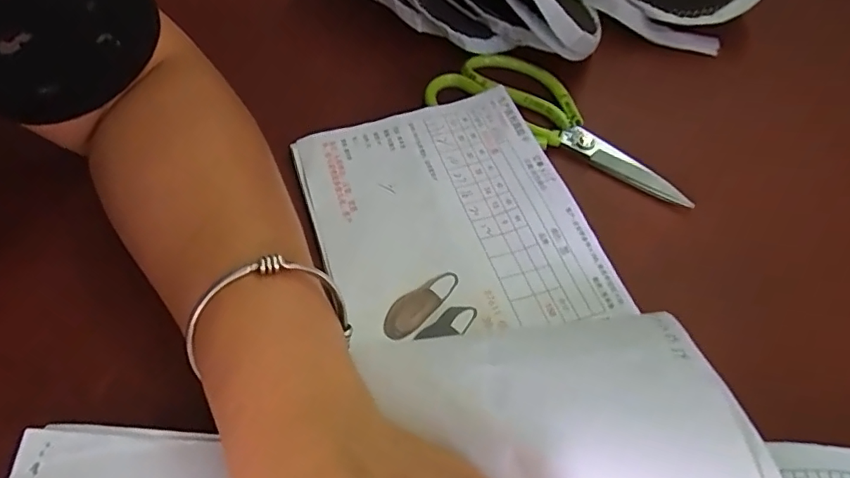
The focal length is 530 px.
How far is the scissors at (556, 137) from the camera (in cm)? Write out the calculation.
Edge pixels: (423, 96), (694, 206)
Physical size parallel to the image plane ≈ 20.0 cm
Size in pixels = √((694 - 423)² + (206 - 96)²) = 292 px
Depth = focal length × physical size / size in pixels = 530 × 20.0 / 292 = 36.3 cm
